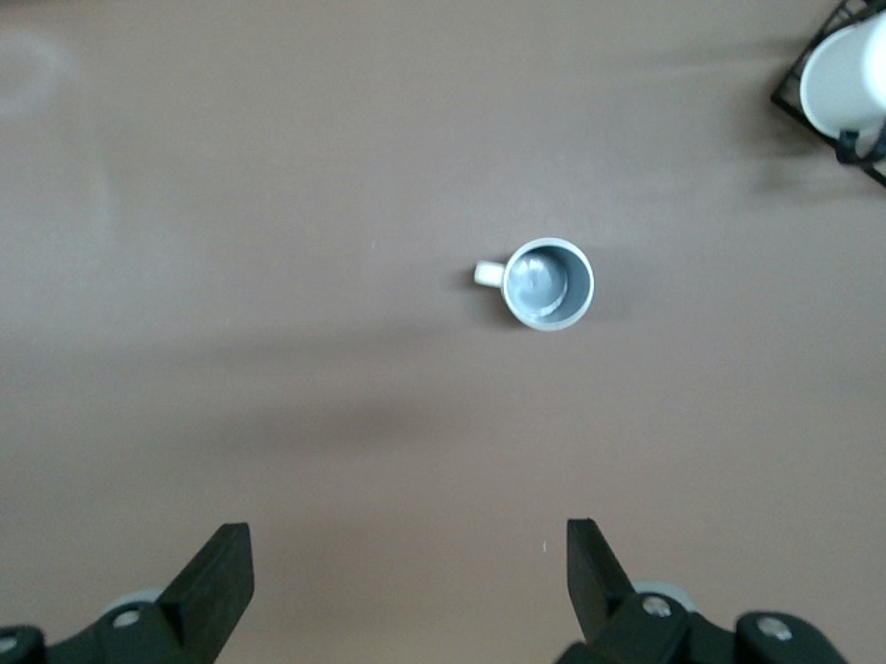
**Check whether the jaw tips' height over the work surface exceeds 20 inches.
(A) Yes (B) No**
(B)

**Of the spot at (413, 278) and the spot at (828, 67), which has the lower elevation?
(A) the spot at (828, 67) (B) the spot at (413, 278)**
(B)

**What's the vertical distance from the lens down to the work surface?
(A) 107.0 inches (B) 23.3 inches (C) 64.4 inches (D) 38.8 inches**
(B)

